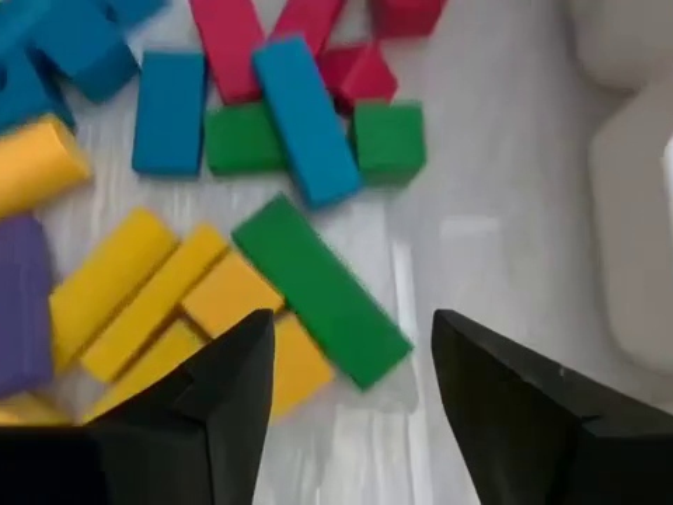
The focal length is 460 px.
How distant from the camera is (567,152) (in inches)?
9.22

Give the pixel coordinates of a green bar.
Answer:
(321, 303)

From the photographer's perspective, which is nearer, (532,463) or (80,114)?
(532,463)

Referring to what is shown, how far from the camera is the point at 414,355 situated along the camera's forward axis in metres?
0.21

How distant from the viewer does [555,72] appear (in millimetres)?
242

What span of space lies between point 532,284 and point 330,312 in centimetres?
9.9

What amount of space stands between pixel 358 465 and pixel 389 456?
0.046 ft

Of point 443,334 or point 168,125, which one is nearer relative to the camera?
point 443,334

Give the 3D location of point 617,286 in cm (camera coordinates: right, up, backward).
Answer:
(12.6, -1.5, -21.1)

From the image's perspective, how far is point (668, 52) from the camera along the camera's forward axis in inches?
7.52

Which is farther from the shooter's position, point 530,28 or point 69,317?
point 530,28

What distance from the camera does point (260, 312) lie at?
0.10 meters

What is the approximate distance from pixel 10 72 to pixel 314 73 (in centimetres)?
13.2

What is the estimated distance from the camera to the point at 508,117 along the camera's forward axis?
23.5cm

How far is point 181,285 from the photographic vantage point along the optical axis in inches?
7.09

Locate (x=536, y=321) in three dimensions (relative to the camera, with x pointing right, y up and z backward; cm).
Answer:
(9.2, -3.2, -21.7)

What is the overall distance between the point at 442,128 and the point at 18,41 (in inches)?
7.86

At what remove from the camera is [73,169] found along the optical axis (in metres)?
0.19
